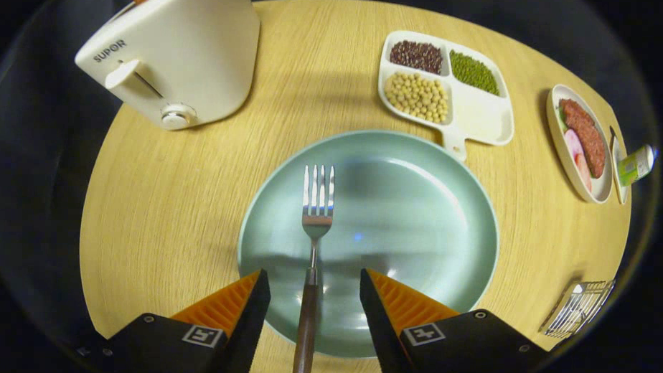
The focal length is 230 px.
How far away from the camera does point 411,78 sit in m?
0.218

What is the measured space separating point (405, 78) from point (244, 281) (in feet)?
0.837

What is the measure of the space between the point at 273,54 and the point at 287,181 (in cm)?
20.8

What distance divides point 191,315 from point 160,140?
9.73 inches

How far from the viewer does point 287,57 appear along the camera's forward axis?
251mm

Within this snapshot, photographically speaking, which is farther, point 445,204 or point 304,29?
point 304,29

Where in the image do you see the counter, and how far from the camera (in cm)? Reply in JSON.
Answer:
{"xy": [173, 211], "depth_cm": 20.5}

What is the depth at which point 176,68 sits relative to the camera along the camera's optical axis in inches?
4.85

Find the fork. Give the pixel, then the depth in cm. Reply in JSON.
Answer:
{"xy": [311, 269], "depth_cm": 16.4}

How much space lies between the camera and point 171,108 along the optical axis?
0.164m

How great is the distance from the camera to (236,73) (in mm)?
186

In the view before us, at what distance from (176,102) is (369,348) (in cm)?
29.3

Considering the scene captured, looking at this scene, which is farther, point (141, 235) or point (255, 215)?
point (141, 235)

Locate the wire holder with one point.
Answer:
(578, 307)

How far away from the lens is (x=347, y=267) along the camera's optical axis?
18.3 centimetres

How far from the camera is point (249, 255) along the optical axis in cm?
16.9

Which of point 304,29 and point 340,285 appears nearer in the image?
point 340,285

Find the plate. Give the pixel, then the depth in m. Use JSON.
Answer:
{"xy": [424, 226], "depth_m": 0.187}

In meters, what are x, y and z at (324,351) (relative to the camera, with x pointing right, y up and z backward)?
(-0.002, -0.150, -0.142)

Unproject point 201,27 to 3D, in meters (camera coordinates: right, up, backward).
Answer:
(-0.090, 0.130, -0.110)

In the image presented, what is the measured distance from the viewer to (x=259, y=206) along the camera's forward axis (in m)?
0.174
